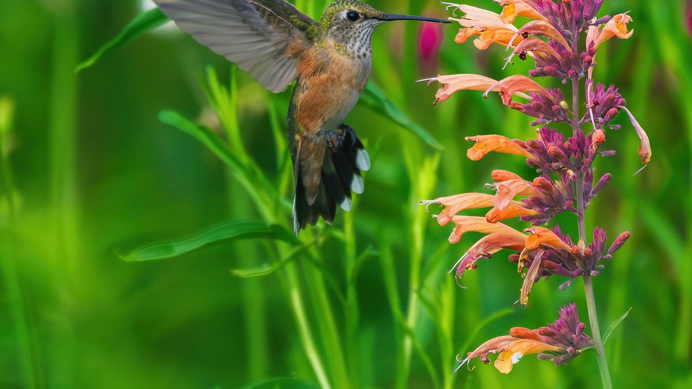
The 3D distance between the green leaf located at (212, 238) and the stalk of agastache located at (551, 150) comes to 2.7 inches.
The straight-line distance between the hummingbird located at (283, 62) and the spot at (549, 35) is 3.5 inches.
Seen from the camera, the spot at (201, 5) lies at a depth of 10.6 inches.
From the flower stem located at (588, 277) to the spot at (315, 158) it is 3.7 inches.
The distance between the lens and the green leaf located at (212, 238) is 9.5 inches.
